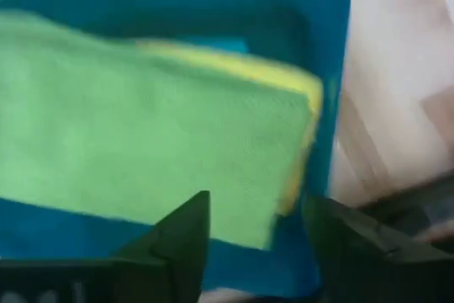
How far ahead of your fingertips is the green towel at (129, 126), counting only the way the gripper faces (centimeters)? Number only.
6.6
